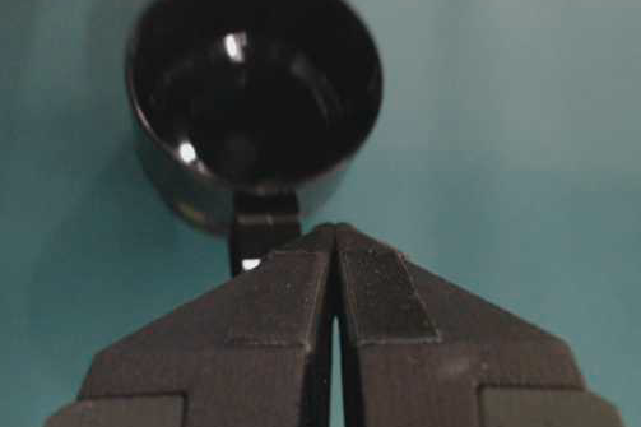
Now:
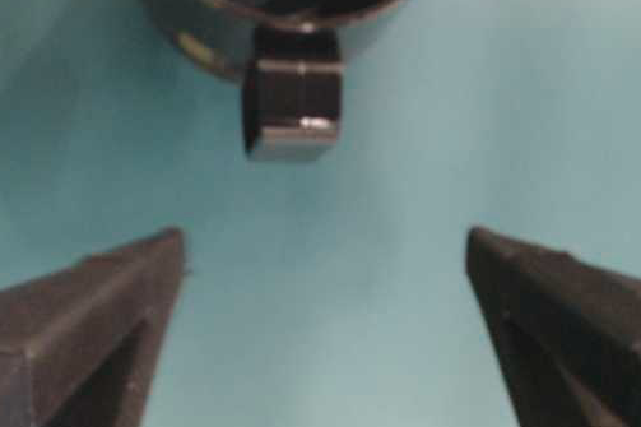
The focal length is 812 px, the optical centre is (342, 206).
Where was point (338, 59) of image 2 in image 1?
[297, 211]
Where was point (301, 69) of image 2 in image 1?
[269, 220]
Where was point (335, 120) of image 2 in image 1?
hidden
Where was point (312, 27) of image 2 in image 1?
[277, 189]
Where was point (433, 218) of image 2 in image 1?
hidden
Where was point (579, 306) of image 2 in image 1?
on the gripper
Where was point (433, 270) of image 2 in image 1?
hidden
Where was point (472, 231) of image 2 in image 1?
moved
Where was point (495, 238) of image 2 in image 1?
moved
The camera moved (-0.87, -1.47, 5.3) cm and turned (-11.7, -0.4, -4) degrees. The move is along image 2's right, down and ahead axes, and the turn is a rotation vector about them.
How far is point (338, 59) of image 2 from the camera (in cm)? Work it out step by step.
Same point in image 1: (297, 211)
Lens distortion: small
Corrected for the turn = (297, 211) rotated by (11.7, 0.4, 4) degrees = (307, 40)
Disparity in x = 307 - 338 = -31 px
Pixels from centre = 307 - 342 = -35 px
Depth = (focal length × move right - pixels from centre × move ahead) / disparity = (812 × (-0.87) - (-35) × 5.3) / (-31) = (-706.44 - (-185.5)) / (-31) = -520.94 / (-31) = 16.8 cm
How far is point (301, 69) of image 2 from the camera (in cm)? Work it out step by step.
Same point in image 1: (269, 220)
Lens distortion: small
Corrected for the turn = (269, 220) rotated by (11.7, 0.4, 4) degrees = (279, 47)
Disparity in x = 279 - 301 = -22 px
Pixels from centre = 279 - 342 = -63 px
Depth = (focal length × move right - pixels from centre × move ahead) / disparity = (812 × (-0.87) - (-63) × 5.3) / (-22) = (-706.44 - (-333.9)) / (-22) = -372.54 / (-22) = 16.9 cm
